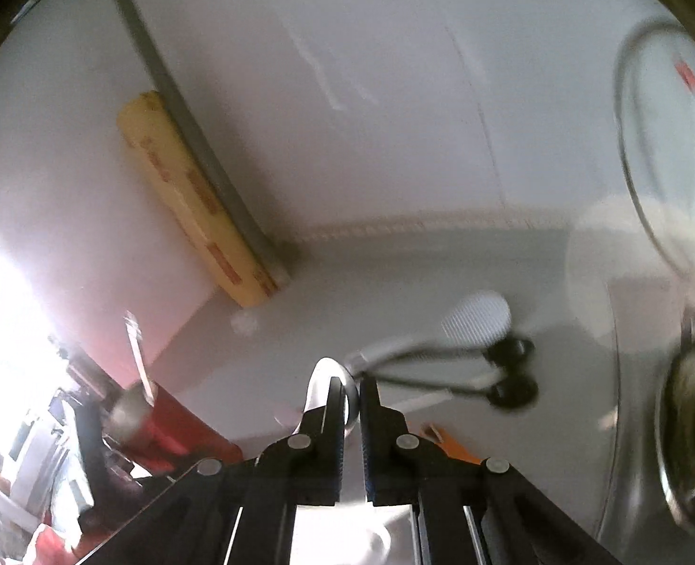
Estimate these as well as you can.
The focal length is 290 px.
> Which one's further back, the surface at (264, 418) or the surface at (448, 215)?
the surface at (448, 215)
> Camera-to-surface at (295, 260) range, in m? Roughly is fine.
0.62 m
> How far does the surface at (418, 276) lie from the point of view of this shot, in m? Roughly is fine.
0.40 m
